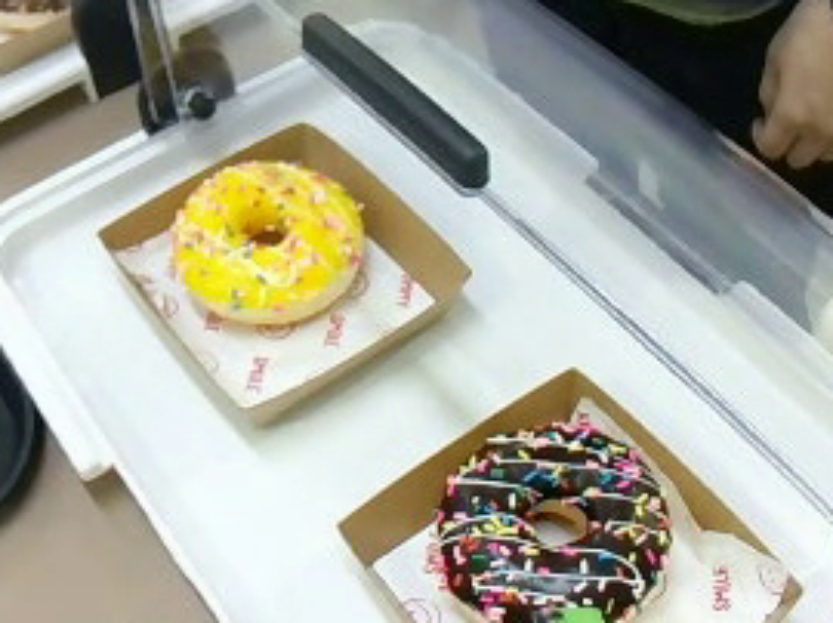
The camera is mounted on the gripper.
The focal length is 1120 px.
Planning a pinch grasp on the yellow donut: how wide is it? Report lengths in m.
Roughly 0.092 metres.
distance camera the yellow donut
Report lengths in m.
Roughly 0.552 metres.
